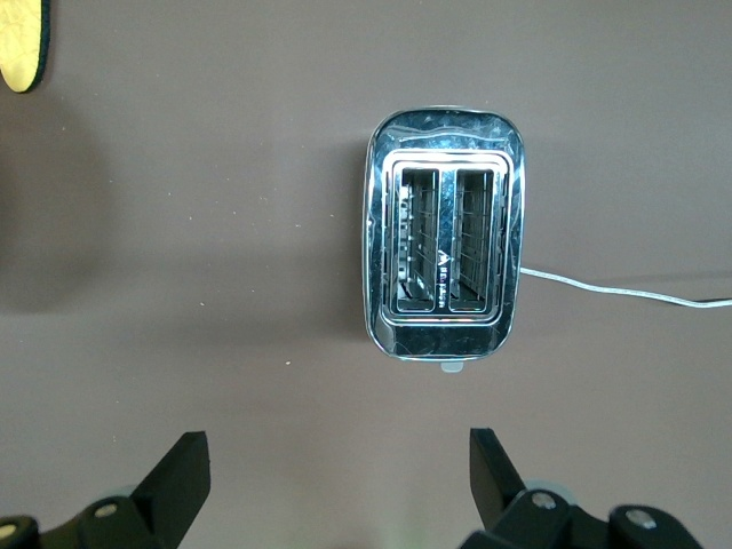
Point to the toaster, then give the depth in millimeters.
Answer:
(444,265), 431 millimeters

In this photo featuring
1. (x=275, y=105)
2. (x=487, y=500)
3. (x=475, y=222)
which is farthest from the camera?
(x=275, y=105)

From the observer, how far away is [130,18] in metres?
0.552

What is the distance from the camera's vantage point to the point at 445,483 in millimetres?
672

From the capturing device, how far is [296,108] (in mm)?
574

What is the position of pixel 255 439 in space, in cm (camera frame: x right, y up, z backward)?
(-16.7, -24.2, -65.1)

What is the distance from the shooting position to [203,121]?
0.574m

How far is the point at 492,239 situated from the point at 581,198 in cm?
25.2

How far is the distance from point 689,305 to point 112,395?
84.1 centimetres

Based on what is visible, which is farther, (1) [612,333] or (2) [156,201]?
(1) [612,333]

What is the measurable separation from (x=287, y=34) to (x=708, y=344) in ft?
2.400

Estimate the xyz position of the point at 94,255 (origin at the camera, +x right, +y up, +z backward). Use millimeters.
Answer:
(-374, 28, -599)

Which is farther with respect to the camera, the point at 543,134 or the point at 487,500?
the point at 543,134

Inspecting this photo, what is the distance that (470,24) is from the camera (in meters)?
0.562

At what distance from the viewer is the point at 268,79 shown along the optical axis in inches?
22.33

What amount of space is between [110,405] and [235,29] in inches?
21.55

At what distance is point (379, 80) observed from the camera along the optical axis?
0.571 metres

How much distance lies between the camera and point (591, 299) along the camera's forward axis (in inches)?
24.68
